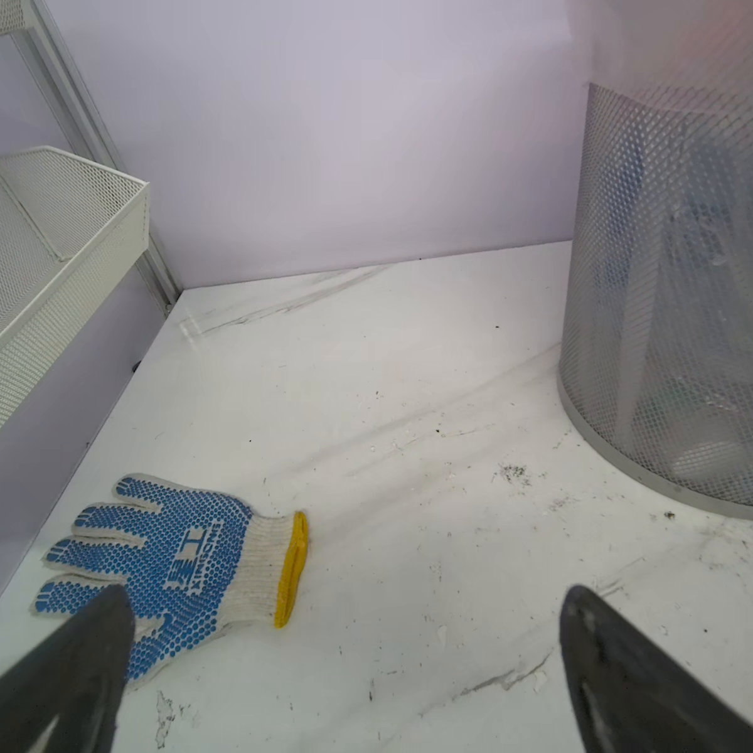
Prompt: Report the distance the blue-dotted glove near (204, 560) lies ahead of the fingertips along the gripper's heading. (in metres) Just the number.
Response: 0.164

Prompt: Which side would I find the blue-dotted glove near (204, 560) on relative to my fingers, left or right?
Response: left

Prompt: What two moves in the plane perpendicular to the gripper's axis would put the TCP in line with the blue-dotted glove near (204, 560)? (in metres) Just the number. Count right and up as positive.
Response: [-0.107, -0.175]

